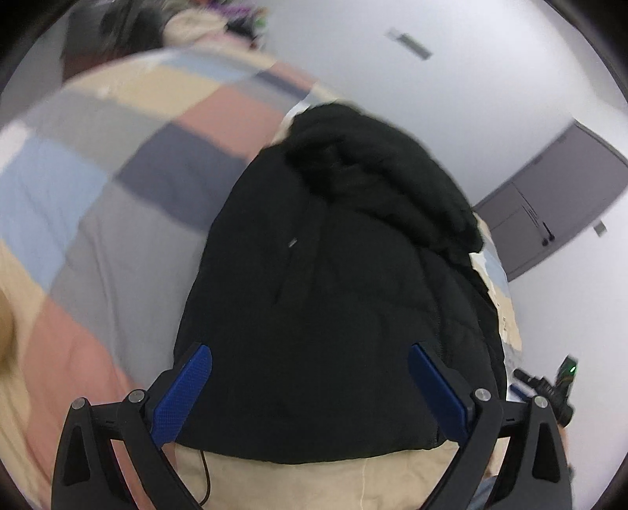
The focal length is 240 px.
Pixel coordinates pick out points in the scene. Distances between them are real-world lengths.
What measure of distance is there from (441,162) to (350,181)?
1.86m

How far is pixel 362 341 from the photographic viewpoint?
0.757 feet

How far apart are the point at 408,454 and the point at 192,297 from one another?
33.3cm

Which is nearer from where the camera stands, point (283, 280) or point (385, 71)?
point (283, 280)

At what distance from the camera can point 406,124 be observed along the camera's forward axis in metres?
1.49

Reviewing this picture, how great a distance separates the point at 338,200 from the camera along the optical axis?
1.048 ft

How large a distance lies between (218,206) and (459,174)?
208.7cm

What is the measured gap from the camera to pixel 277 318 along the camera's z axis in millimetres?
211

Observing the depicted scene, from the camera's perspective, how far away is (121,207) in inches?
8.50

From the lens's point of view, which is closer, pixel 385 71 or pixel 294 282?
pixel 294 282

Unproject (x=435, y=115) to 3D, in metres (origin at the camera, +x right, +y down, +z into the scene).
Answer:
(0.941, -1.195, 1.352)

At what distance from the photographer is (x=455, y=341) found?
0.969ft

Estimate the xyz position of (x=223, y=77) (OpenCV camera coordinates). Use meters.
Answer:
(-0.244, -0.548, 0.473)

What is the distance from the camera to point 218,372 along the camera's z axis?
0.16 meters

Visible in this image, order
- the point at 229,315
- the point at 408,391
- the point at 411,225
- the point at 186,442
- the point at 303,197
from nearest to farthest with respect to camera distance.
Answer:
the point at 186,442
the point at 229,315
the point at 408,391
the point at 303,197
the point at 411,225

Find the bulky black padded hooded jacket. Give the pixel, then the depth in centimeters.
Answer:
[334, 294], 25.2 centimeters

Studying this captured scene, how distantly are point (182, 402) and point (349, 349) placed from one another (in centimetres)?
17.1

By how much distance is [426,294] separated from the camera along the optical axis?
0.31 meters
